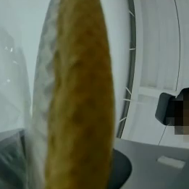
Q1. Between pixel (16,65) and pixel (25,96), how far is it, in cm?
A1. 17.2

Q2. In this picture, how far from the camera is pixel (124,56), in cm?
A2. 148.4

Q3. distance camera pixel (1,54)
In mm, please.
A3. 328

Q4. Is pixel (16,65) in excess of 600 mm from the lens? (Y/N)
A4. N

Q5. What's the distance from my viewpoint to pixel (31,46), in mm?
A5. 441

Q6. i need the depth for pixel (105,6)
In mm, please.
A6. 923

